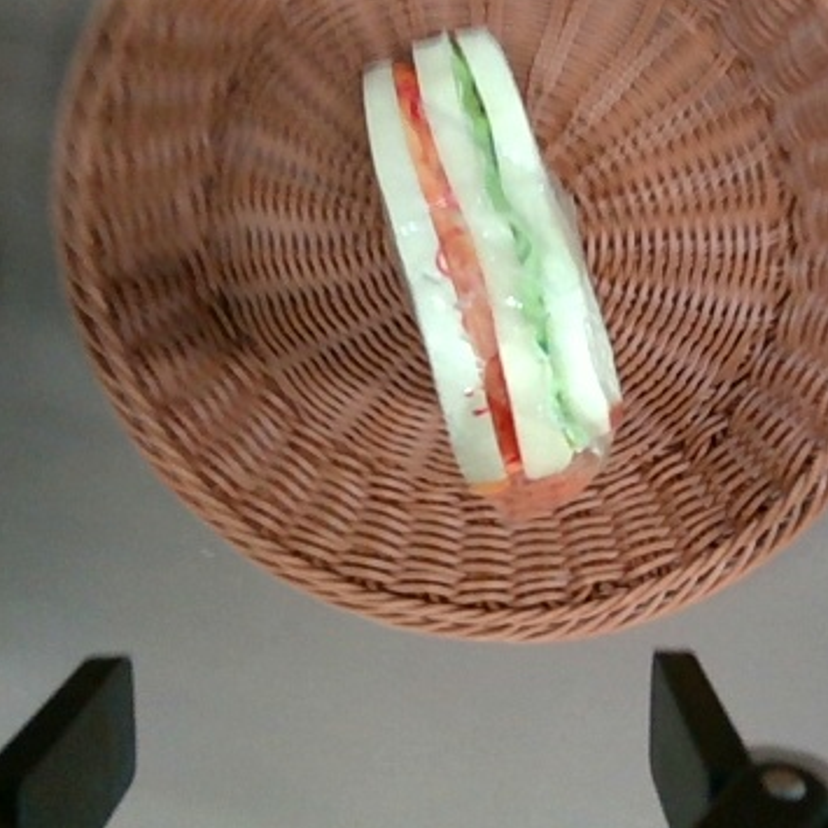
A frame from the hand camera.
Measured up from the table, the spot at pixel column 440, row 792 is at 0 cm.
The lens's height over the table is 34 cm.
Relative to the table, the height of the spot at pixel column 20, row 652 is 0 cm.
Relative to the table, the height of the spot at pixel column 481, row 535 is 3 cm.
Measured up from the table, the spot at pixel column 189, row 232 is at 2 cm.
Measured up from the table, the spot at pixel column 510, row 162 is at 8 cm.
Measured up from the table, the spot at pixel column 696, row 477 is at 3 cm.
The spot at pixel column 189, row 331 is 3 cm above the table.
